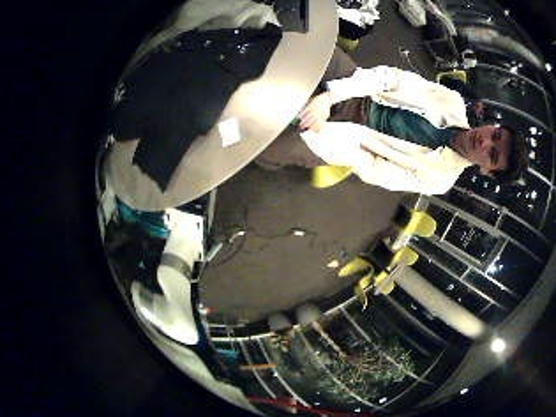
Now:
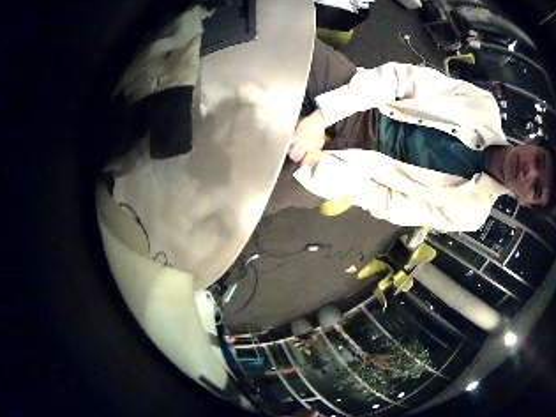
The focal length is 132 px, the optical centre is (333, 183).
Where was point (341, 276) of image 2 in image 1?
[323, 270]
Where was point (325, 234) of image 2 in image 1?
[312, 220]
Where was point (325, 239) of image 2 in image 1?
[312, 226]
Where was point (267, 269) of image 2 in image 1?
[251, 249]
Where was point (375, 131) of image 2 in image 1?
[365, 112]
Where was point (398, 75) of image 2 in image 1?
[387, 74]
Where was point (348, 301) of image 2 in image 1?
[328, 300]
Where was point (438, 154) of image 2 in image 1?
[413, 131]
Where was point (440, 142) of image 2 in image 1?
[414, 122]
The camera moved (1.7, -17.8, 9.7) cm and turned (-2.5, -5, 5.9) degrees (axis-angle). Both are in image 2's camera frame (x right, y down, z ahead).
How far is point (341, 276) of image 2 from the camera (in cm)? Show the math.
Match in image 1: (323, 270)
Lens distortion: too large to triangulate
Depth by eye ≈ 184.7 cm
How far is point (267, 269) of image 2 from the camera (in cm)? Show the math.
Match in image 1: (251, 249)
Lens distortion: too large to triangulate
Depth by eye ≈ 110.8 cm
